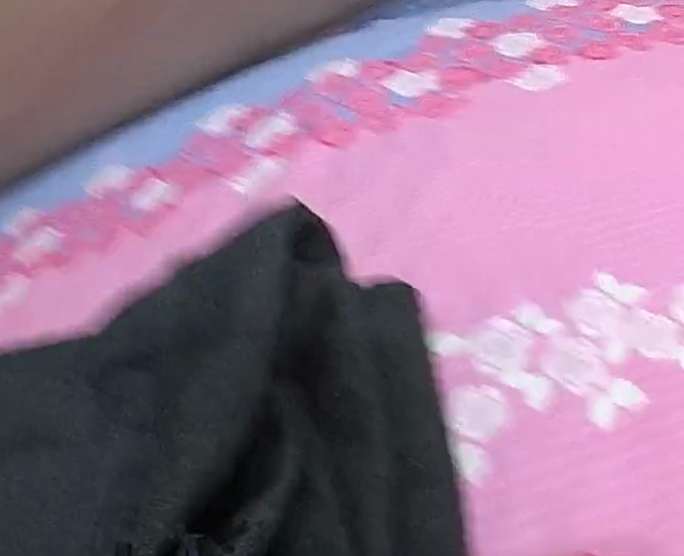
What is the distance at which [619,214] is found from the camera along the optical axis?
0.808 ft

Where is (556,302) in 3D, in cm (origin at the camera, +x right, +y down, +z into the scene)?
(8.0, 0.6, 21.8)

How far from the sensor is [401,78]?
0.41 m

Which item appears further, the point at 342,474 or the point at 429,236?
the point at 429,236

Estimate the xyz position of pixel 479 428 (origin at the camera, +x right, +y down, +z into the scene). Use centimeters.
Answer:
(4.5, 4.5, 18.6)

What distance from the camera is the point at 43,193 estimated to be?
1.609 feet

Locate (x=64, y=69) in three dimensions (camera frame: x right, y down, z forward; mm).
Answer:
(-210, -178, 441)

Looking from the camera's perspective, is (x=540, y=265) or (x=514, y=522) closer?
(x=514, y=522)

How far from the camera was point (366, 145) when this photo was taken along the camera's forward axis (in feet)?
1.15

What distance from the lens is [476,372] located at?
0.20 metres

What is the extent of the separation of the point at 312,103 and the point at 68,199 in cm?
20.9

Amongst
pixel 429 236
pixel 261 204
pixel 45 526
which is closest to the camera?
pixel 45 526

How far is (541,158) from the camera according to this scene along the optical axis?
294mm

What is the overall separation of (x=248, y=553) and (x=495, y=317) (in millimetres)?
125

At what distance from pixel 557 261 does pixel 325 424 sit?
121 mm

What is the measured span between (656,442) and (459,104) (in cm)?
24.7

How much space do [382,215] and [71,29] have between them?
299mm

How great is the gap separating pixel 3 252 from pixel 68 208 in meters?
0.06

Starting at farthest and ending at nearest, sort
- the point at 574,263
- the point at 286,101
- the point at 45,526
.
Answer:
the point at 286,101
the point at 574,263
the point at 45,526

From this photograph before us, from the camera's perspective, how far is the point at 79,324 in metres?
0.30

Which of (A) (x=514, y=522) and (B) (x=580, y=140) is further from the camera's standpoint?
(B) (x=580, y=140)

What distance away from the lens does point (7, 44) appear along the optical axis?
1.316ft

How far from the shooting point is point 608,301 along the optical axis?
0.21 meters
